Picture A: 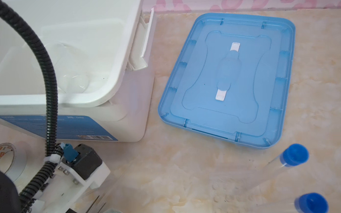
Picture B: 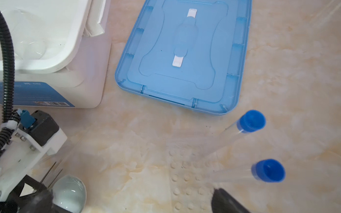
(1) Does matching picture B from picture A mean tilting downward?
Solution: yes
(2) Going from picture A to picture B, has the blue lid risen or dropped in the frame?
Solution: risen
